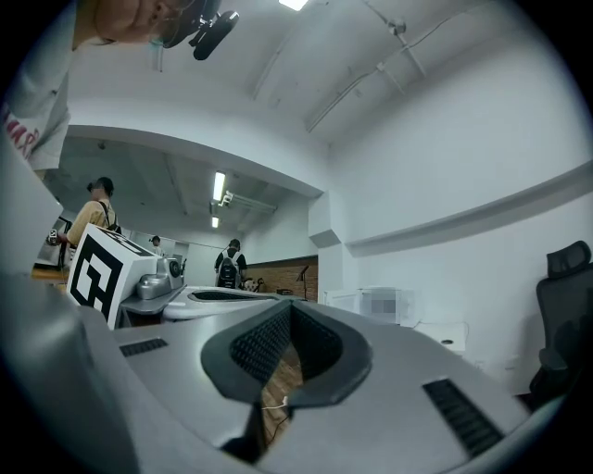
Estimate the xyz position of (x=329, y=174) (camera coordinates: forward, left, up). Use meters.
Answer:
(1.884, -0.478, 0.830)

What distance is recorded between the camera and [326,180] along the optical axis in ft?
5.959

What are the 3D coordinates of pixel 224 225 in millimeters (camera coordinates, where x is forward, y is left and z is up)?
(5623, 3048, 308)

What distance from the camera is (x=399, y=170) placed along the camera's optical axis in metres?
1.081

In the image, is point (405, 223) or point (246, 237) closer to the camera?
point (405, 223)

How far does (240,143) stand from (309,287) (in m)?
2.116

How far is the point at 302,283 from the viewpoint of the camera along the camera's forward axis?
2300 mm

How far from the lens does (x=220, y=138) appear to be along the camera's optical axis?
3.646ft

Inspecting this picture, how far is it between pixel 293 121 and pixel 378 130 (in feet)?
3.917

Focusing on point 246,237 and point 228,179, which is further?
point 246,237

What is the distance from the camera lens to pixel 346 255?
1.505 meters

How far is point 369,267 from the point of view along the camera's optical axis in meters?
1.365

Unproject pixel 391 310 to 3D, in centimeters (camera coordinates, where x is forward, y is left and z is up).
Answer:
(83.5, -70.4, -57.5)

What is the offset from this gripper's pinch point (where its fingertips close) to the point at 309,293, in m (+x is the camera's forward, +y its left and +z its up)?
(1.965, -0.212, -0.904)

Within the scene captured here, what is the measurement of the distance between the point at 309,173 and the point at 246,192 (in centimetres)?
252.1

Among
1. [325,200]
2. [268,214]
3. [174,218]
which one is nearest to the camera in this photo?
[325,200]

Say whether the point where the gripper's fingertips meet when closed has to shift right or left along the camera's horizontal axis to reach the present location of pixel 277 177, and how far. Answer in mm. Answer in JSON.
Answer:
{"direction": "left", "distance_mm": 195}

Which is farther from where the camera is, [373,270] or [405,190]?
[373,270]

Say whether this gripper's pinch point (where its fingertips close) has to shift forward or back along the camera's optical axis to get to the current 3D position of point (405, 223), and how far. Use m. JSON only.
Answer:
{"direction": "forward", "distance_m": 0.885}

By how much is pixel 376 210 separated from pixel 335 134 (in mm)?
1474

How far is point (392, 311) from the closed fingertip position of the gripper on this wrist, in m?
1.140

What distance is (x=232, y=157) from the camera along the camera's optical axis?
3.887ft

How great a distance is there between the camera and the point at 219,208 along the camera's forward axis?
381.9 centimetres

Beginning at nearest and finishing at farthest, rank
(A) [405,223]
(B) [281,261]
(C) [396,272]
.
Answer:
(A) [405,223], (C) [396,272], (B) [281,261]

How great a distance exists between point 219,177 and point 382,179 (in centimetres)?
278.6

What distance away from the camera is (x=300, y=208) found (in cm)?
261.7

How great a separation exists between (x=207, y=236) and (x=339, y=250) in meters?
5.522
